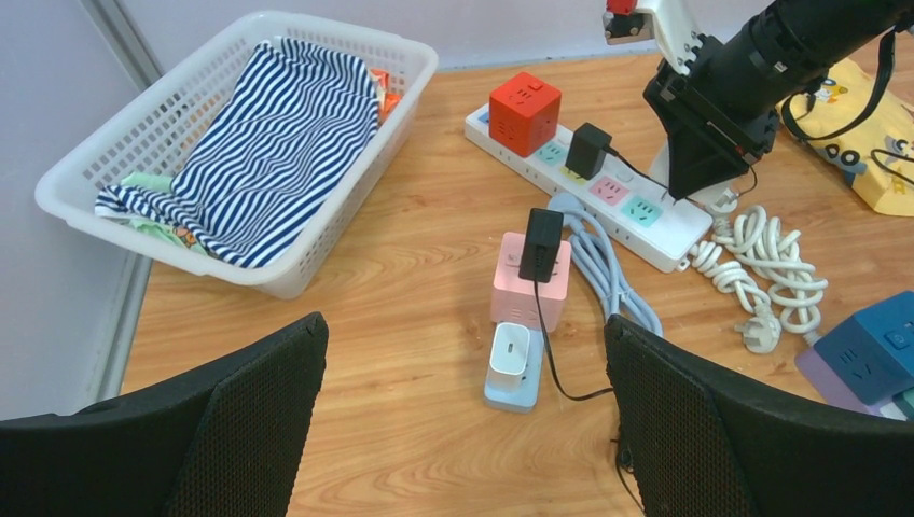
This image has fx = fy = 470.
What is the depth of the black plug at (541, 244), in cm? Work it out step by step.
True size ≈ 5.5 cm
Edge pixels: (535, 280), (548, 210)
Apparent size = √((548 − 535)² + (280 − 210)²) = 71 px
Distance from the camera = focal length × true size / apparent size = 470 × 5.5 / 71 = 36.4 cm
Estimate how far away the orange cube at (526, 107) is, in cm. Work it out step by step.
True size ≈ 7.8 cm
Edge pixels: (505, 145), (541, 81)
Apparent size = √((541 − 505)² + (145 − 81)²) = 73 px
Distance from the camera = focal length × true size / apparent size = 470 × 7.8 / 73 = 50.2 cm
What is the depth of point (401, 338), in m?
0.442
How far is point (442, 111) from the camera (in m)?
0.629
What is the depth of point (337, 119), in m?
0.543
